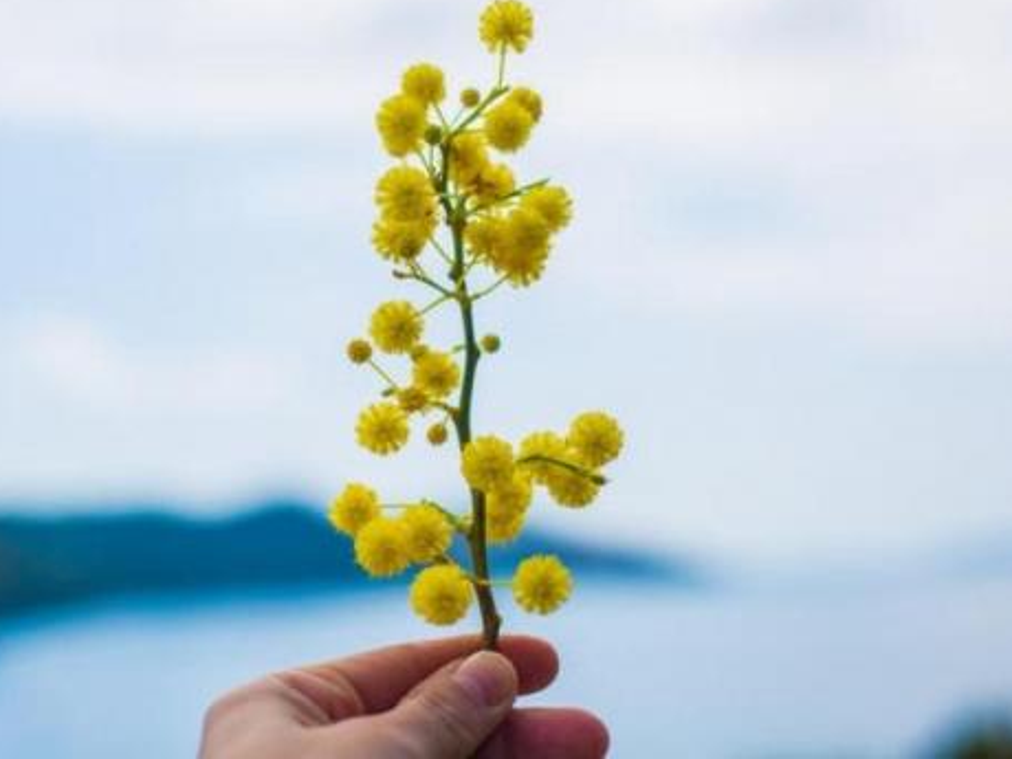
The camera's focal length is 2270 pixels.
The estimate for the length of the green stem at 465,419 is 12 centimetres.
